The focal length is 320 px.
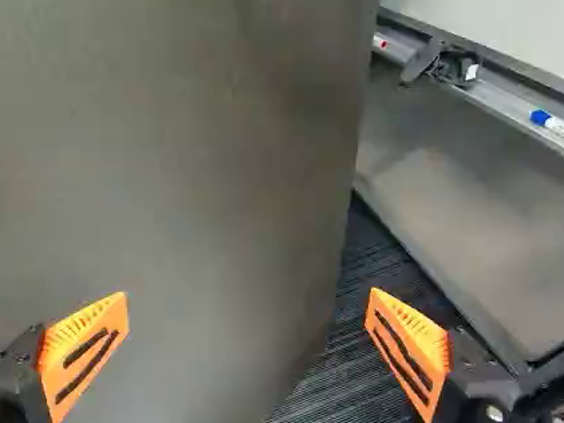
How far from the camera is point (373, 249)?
1.25 m

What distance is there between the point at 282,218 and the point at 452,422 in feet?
1.01

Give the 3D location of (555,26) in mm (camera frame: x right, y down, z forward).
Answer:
(432, -295, 567)

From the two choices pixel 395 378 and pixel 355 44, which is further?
pixel 395 378

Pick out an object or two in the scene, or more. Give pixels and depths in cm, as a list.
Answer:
- whiteboard tray [497,91]: 66.4 cm

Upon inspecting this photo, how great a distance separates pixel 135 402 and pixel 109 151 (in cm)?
31.6

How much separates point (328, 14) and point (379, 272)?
100.4cm

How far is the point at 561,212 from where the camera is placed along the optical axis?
0.74 m

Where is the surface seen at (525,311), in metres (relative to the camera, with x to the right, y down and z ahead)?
(0.612, 0.255, 0.875)

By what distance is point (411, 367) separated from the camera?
141 mm

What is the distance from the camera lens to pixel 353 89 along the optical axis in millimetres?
396

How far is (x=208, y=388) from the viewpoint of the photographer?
48.8 cm

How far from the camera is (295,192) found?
0.41 metres

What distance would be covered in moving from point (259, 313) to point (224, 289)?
12.9 cm

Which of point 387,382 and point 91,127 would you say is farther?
point 387,382

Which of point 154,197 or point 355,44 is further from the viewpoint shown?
point 355,44

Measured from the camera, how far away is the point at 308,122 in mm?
360

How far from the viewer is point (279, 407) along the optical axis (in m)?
0.89
